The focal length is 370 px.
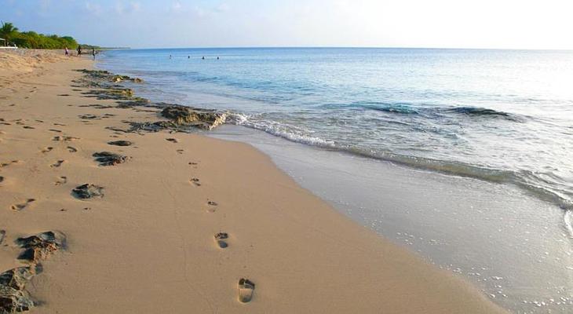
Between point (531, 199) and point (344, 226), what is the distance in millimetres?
3006

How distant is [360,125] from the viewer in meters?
10.9

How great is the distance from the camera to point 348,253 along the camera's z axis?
142 inches

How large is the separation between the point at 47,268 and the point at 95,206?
1229mm

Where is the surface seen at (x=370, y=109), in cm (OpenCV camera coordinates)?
(338, -190, 1464)

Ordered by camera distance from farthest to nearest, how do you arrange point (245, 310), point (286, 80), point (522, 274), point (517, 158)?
point (286, 80), point (517, 158), point (522, 274), point (245, 310)

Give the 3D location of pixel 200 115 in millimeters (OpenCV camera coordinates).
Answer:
(-2461, -1202, 10477)

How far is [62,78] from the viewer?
18.7 metres

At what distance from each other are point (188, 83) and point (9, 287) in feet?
80.4

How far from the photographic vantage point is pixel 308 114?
1310 cm

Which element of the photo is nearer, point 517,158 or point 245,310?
point 245,310

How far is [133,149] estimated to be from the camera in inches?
257

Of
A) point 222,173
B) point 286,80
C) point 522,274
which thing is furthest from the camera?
point 286,80

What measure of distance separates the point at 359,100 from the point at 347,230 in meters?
14.1

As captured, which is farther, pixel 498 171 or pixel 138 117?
pixel 138 117

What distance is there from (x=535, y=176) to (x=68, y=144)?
7967 millimetres

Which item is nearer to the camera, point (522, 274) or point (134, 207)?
point (522, 274)

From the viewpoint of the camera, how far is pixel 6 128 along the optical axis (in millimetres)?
6824

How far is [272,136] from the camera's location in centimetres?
934

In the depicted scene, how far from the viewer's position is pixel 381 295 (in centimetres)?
301

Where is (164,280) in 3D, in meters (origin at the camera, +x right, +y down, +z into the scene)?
(-0.99, 1.00, 2.96)

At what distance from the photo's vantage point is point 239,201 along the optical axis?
4.71m

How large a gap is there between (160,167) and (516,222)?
4951mm
